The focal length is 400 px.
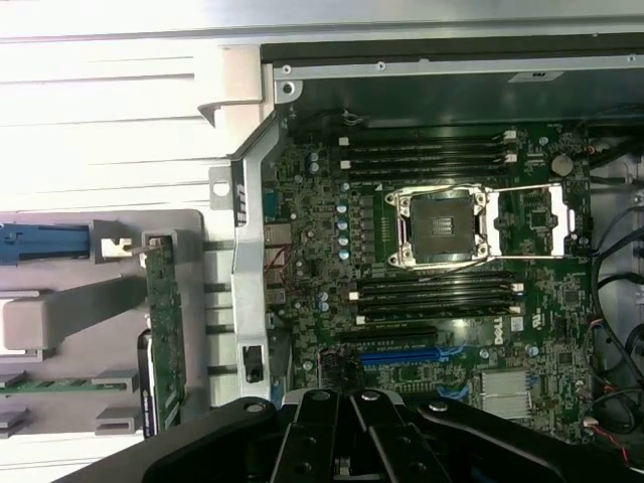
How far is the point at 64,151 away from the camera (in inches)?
14.55

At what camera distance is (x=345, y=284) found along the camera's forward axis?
35.9cm

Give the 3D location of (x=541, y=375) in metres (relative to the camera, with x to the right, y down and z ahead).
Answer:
(0.208, 0.122, 0.370)

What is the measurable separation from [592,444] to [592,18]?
40.4 cm

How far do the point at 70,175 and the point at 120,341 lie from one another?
163mm

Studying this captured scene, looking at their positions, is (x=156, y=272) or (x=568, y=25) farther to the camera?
(x=568, y=25)

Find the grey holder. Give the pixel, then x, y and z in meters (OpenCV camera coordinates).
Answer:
[60,313], at (-0.162, 0.042, 0.244)

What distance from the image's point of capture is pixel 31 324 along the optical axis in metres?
0.23

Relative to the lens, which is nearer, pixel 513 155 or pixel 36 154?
pixel 513 155

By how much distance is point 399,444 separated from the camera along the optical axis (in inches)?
3.26

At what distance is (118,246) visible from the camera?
24.8cm

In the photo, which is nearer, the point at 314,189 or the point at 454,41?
the point at 454,41

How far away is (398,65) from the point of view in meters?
0.21

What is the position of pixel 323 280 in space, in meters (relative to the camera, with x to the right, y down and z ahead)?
(0.002, 0.031, 0.359)

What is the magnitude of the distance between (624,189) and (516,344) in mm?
185

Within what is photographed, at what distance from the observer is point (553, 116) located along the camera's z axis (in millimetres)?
345

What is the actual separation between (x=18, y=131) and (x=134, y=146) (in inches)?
4.33

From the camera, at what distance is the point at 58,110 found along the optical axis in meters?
0.37
